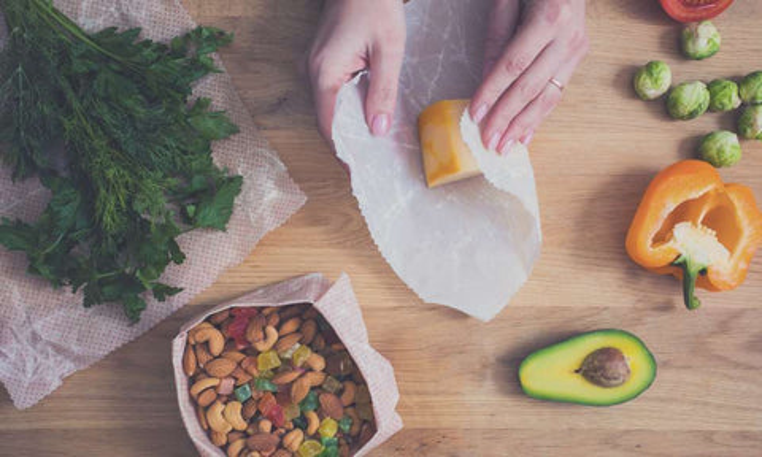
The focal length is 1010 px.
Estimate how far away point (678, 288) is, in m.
0.809
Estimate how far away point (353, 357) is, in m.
0.741
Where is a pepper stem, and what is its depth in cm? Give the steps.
Position in the image: (689, 280)
Endpoints: (686, 256), (692, 308)
Size in pixels = √((692 - 686)² + (308 - 256)²) = 52 px
Real size ≈ 4.0 cm
Depth = focal length · real size / size in pixels = 1010 · 4.0 / 52 = 77.7 cm
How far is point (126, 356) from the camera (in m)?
0.787
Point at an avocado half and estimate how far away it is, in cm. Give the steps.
Position in the image: (569, 370)
Endpoints: (519, 376), (654, 362)
Size in pixels = √((654 - 519)² + (376 - 362)²) = 136 px
Real size ≈ 10.5 cm
Depth = focal length · real size / size in pixels = 1010 · 10.5 / 136 = 78.0 cm
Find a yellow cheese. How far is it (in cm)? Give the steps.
Position in the image: (445, 143)
Endpoints: (440, 102), (450, 181)
Size in pixels = √((450 - 440)² + (181 - 102)²) = 80 px
Real size ≈ 5.8 cm
Depth = focal length · real size / size in pixels = 1010 · 5.8 / 80 = 73.2 cm
